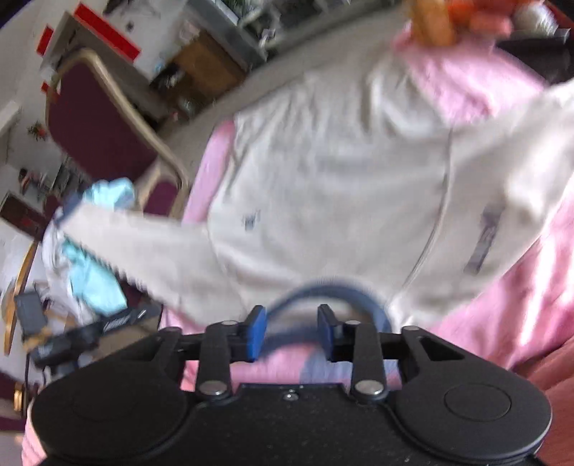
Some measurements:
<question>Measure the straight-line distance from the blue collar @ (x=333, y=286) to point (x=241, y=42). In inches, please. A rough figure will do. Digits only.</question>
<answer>94</answer>
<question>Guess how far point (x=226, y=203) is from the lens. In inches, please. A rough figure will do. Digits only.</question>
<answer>17</answer>
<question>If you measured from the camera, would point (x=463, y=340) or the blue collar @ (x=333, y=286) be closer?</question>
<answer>point (x=463, y=340)</answer>
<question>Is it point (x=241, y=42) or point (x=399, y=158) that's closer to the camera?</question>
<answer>point (x=399, y=158)</answer>
